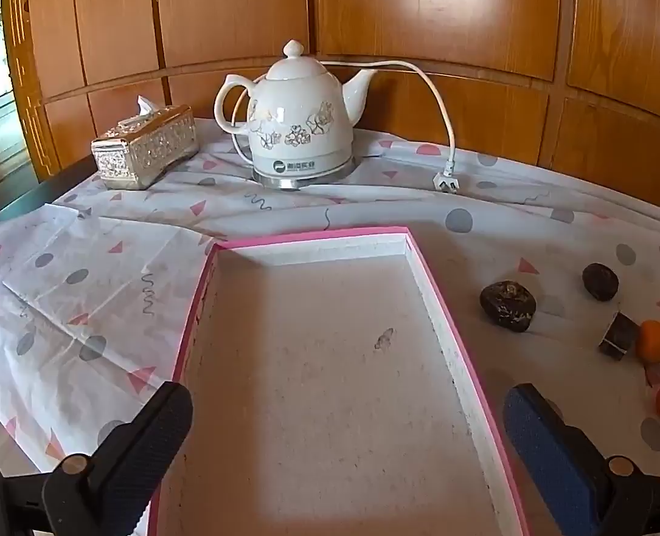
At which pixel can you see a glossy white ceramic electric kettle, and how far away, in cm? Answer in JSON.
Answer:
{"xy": [298, 119], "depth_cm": 44.7}

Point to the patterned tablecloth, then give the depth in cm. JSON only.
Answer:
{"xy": [45, 289], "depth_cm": 35.2}

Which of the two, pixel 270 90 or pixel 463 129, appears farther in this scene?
pixel 463 129

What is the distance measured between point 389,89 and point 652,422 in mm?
546

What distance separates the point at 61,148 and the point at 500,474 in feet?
4.953

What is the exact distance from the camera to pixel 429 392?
0.235 m

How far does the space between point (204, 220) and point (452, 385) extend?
0.345 m

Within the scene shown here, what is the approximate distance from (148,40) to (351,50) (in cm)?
49.0

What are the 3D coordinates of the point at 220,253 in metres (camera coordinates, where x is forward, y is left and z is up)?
(0.346, 0.104, 0.014)

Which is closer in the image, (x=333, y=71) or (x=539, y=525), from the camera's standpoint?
(x=539, y=525)

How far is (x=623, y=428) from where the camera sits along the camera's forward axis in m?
0.190

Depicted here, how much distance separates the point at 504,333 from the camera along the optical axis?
27.5 centimetres

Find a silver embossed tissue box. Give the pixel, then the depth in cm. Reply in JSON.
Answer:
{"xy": [144, 146], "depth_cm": 53.3}

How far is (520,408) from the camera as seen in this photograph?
8.7 cm

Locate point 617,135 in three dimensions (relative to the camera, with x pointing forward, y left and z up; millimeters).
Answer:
(400, -414, 196)

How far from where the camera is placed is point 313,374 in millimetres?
253

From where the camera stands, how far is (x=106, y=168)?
54.4 cm

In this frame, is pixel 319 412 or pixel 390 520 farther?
pixel 319 412

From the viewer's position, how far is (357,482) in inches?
7.41

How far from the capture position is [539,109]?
1.456 ft

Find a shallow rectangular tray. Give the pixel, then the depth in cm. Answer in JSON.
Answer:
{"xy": [222, 277], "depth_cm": 34.6}
